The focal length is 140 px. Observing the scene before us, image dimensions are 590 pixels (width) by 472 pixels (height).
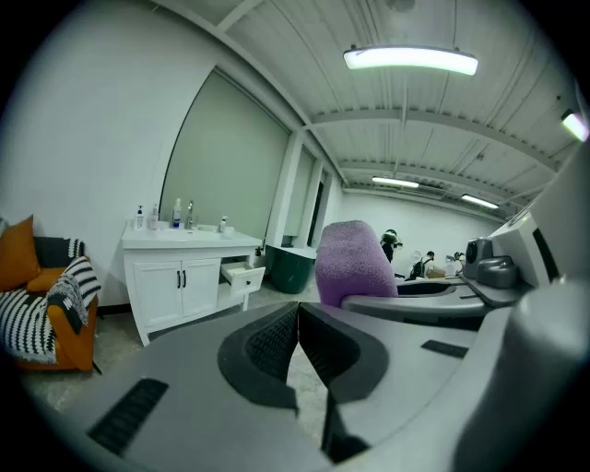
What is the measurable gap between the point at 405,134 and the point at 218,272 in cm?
320.3

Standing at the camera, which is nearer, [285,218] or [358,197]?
[285,218]

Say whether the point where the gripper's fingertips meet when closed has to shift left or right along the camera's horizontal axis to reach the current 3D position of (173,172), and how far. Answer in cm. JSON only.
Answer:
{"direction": "left", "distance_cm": 113.0}

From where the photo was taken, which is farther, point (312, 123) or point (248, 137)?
point (312, 123)

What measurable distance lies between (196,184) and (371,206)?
4649mm

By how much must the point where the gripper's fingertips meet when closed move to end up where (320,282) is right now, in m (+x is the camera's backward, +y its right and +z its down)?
(-0.016, 0.014, -0.008)

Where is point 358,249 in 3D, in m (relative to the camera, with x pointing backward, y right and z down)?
(-0.124, 0.058, 0.014)

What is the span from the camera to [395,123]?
1.351 m

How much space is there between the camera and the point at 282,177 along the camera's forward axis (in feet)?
7.125

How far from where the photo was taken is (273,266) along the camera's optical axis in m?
1.856

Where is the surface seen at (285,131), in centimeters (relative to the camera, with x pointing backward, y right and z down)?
(-201.3, -18.6, -172.0)

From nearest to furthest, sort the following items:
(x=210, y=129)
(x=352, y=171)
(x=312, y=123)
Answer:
(x=210, y=129)
(x=312, y=123)
(x=352, y=171)

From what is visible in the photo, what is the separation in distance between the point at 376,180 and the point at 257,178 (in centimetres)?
291.6

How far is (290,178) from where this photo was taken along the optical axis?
2206 mm

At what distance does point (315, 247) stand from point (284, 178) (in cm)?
216.6

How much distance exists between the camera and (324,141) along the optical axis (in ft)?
7.985

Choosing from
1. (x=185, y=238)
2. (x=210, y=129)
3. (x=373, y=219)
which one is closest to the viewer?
(x=185, y=238)

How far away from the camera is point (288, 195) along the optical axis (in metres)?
2.246

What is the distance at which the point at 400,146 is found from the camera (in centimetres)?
202.9

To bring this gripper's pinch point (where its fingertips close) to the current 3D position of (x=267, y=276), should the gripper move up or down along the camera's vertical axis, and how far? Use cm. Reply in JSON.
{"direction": "down", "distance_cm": 62.5}

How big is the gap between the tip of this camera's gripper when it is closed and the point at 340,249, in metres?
0.056

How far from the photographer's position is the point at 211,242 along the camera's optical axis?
2.746 ft

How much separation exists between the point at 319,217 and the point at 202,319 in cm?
333.5

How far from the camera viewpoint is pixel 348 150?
110.32 inches

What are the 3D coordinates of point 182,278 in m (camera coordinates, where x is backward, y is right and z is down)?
(-0.723, -0.733, 0.287)

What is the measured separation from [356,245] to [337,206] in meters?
4.637

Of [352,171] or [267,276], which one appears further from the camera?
[352,171]
